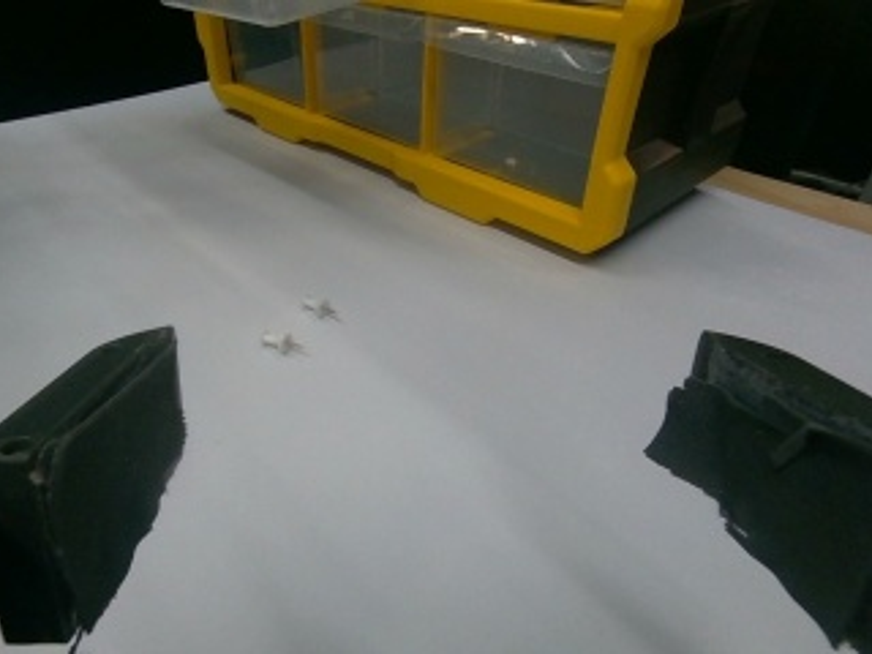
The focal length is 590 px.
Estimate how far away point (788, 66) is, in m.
1.383
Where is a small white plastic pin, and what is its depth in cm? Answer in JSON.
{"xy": [317, 306], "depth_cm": 29.0}
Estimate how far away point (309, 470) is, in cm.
21.1
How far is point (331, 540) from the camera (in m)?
0.188
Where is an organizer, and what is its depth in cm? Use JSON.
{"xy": [546, 110], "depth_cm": 30.2}
